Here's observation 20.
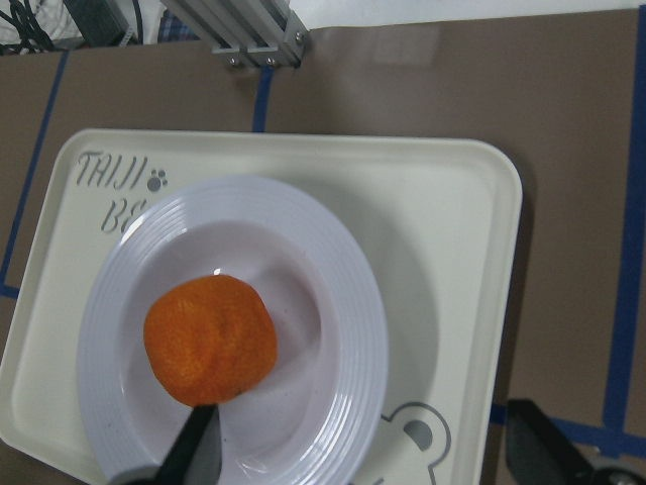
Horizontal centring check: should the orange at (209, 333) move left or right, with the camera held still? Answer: right
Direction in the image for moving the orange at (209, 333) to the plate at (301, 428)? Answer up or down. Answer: down
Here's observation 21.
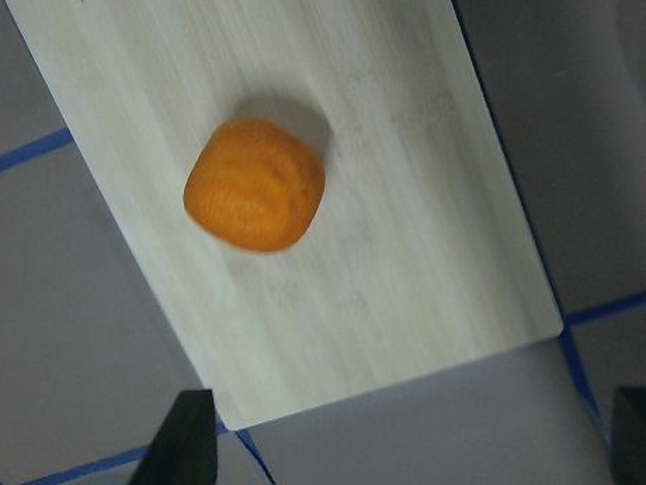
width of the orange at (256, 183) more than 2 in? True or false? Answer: True
